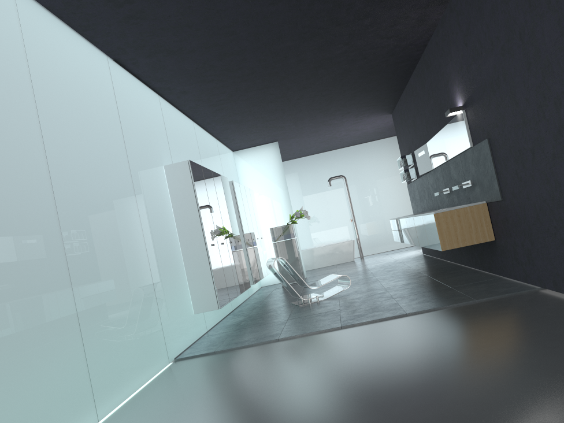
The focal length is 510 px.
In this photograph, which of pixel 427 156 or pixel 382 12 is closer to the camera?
pixel 382 12

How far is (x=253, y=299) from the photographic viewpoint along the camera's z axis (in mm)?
11154

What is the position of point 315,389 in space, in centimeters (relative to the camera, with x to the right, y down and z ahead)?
(26, 136, 389)

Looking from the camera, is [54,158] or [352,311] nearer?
[54,158]

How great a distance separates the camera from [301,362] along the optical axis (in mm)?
4817

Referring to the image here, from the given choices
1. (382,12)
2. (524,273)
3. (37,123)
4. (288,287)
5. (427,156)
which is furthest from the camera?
(427,156)

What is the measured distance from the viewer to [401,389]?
3.48 meters

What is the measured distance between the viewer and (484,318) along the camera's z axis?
16.5ft

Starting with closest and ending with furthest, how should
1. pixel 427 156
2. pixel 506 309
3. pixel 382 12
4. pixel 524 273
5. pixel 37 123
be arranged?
pixel 37 123 < pixel 506 309 < pixel 524 273 < pixel 382 12 < pixel 427 156

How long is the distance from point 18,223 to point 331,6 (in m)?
4.38

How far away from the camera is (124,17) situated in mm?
5440

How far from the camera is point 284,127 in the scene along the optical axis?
12.5m

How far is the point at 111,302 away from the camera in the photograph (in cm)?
492

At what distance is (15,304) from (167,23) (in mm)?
3603

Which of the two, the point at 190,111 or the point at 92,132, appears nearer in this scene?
the point at 92,132

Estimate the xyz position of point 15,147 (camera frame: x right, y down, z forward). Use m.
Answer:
(-2.03, -0.49, 3.92)

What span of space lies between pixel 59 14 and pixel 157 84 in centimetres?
256

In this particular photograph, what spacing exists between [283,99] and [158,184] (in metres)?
3.74

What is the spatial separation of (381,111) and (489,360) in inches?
395

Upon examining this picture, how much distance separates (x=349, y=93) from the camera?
10567 millimetres

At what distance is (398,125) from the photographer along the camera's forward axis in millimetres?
12946

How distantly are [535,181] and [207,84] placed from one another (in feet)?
16.4

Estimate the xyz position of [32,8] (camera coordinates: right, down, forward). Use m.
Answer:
(-2.26, -1.83, 4.67)
